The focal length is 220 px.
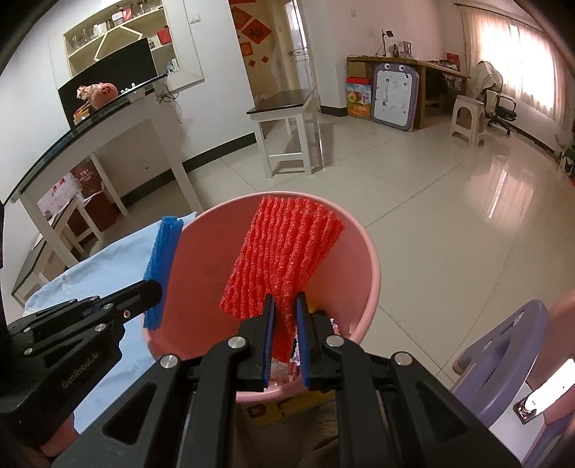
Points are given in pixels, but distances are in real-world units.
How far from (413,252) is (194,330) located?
823 millimetres

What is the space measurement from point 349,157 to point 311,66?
174.4 cm

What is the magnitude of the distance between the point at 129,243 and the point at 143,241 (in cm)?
3.4

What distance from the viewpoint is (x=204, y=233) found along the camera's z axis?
0.26m

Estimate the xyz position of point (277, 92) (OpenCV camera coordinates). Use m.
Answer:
(-0.125, -2.283, 2.763)

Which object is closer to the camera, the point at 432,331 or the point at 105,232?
the point at 432,331

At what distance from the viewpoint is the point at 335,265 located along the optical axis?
0.26 meters

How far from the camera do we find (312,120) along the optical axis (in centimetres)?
205.8

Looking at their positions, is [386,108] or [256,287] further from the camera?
[386,108]

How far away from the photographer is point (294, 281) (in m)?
0.12

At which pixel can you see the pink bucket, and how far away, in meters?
(370, 274), 0.160 meters

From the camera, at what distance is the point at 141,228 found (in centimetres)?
128.7

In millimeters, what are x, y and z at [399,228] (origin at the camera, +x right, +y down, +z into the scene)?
(497, -71, 878)

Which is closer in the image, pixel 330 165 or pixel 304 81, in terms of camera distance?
pixel 330 165

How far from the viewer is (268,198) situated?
0.14m

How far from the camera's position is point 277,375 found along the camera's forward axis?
0.28 metres

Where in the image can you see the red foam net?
(284, 252)

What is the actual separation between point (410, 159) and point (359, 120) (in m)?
1.06

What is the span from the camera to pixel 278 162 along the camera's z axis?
1.51 m
